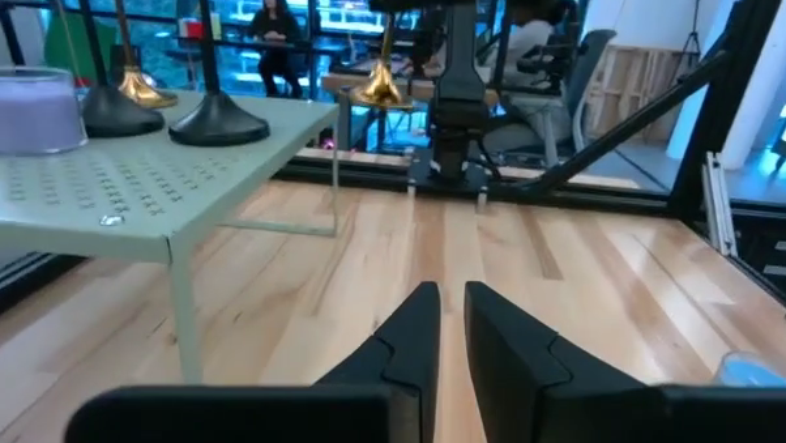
If you push the jar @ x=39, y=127 toward the centre of the photo, on which side of it are you, right or left?
left
With respect to the jar, does a leftward slide of the gripper in the camera image move it away from it or toward it?
toward it
Is the pixel column number of the gold holder @ x=144, y=89 lower than that of the image's centre column?
yes
